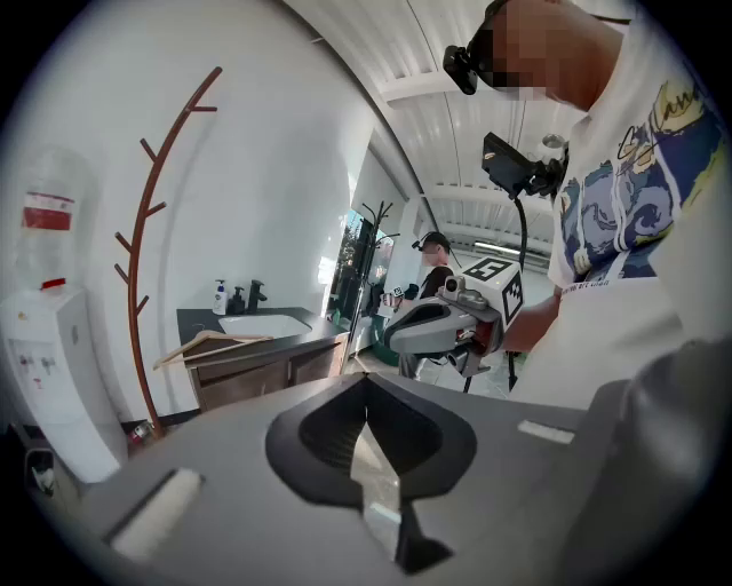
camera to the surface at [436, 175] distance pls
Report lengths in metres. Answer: Close to 2.394 metres.
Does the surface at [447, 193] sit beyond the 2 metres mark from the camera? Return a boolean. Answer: true
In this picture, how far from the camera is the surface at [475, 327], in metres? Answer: Estimated at 0.188 metres.
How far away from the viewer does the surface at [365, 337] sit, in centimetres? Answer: Somewhere near 231.1 centimetres.
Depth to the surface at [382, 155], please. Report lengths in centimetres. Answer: About 181.6 centimetres from the camera.
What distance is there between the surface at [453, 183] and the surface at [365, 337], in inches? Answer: 112.3 inches or so.
